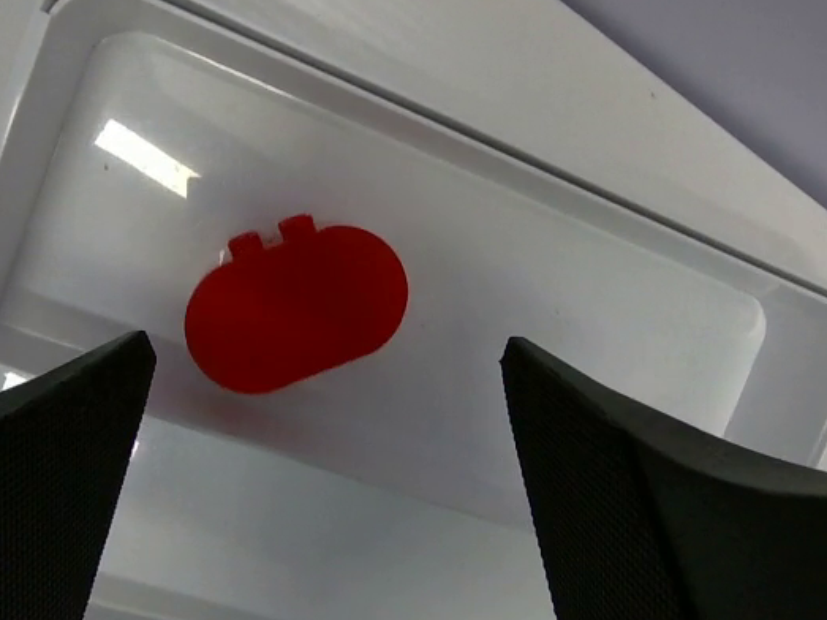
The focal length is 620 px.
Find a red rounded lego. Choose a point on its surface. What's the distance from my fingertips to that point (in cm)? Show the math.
Where the fingertips would meet: pixel (323, 345), depth ~ 14.9 cm
Red rounded lego: pixel (296, 306), depth ~ 16.9 cm
Ahead = object depth - fingertip depth = 16.9 - 14.9 = 2.0 cm
Right of the fingertips ~ -0.8 cm
Down from the fingertips ~ -0.8 cm
Total distance = sqrt(ahead**2 + right**2 + down**2) = sqrt(2.0**2 + (-0.8)**2 + (-0.8)**2) = 2.3 cm
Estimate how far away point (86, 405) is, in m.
0.114
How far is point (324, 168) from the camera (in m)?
0.198
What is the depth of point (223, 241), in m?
0.195
